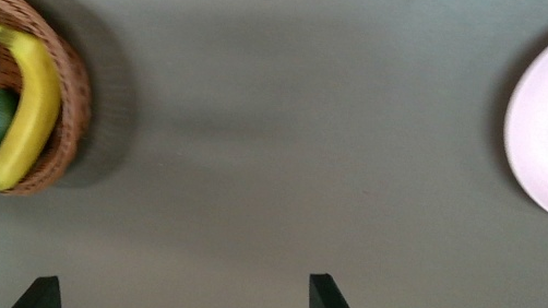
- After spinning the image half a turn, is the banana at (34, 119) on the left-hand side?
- No.
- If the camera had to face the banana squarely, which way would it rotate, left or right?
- Left.
